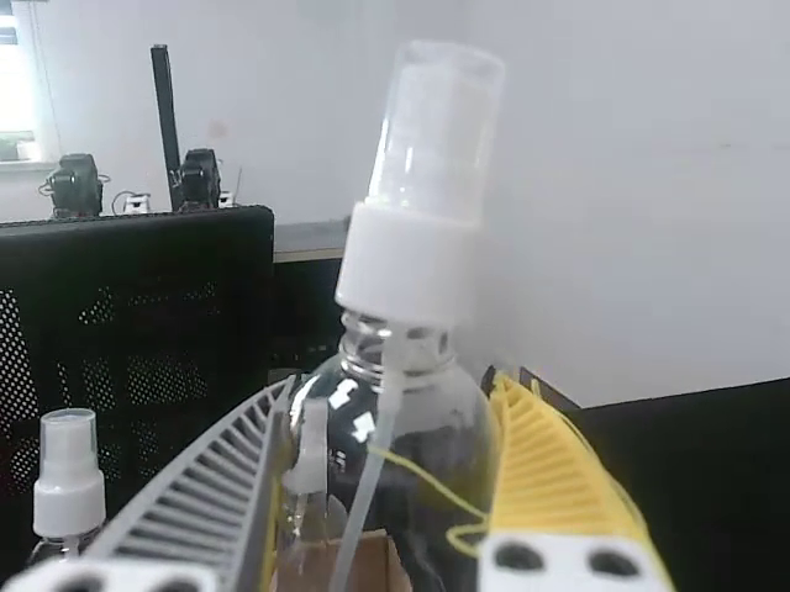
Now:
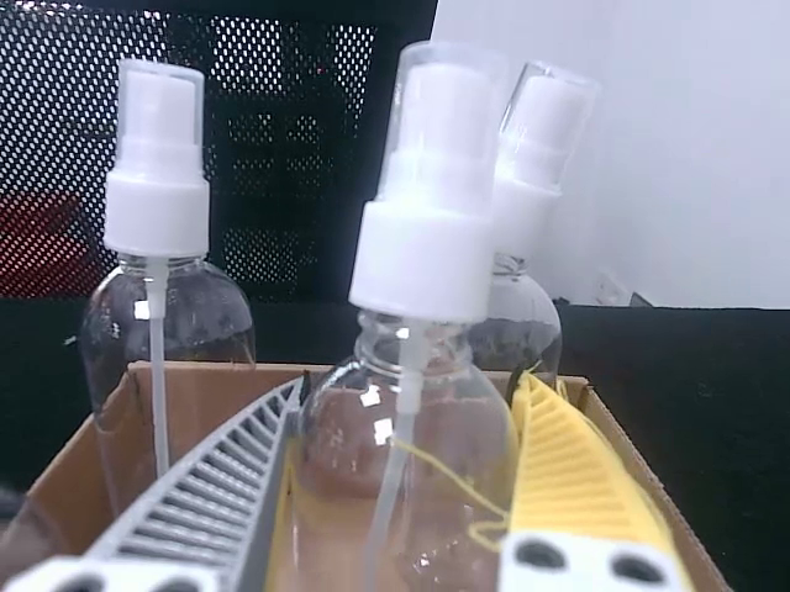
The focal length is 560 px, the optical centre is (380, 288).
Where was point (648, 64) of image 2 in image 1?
[496, 184]
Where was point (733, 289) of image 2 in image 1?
[596, 369]
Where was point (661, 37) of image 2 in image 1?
[502, 162]
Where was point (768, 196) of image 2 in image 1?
[604, 289]
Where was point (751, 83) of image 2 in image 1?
[574, 198]
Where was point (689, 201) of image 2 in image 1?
[548, 296]
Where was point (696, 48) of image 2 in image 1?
[530, 171]
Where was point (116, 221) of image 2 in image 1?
[44, 516]
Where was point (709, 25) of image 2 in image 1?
[535, 152]
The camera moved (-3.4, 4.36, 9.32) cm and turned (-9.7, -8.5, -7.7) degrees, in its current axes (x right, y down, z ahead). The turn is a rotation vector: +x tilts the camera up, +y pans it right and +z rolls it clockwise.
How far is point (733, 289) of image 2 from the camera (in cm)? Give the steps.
Same point in image 1: (596, 369)
Lens distortion: small
With the camera's turn undone = (596, 369) rotated by (9.7, 8.5, 7.7) degrees = (686, 312)
Disparity in x = 686 − 733 = -47 px
Pixels from centre = 686 − 380 = 306 px
Depth = (focal length × move right − pixels from centre × move ahead) / disparity = (560 × (-3.4) − 306 × 9.32) / (-47) = (-1904 − 2851.92) / (-47) = -4755.92 / (-47) = 101.2 cm
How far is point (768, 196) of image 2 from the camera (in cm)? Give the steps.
Same point in image 1: (604, 289)
Lens distortion: small
With the camera's turn undone = (604, 289) rotated by (9.7, 8.5, 7.7) degrees = (714, 229)
Disparity in x = 714 − 768 = -54 px
Pixels from centre = 714 − 380 = 334 px
Depth = (focal length × move right − pixels from centre × move ahead) / disparity = (560 × (-3.4) − 334 × 9.32) / (-54) = (-1904 − 3112.88) / (-54) = -5016.88 / (-54) = 92.9 cm
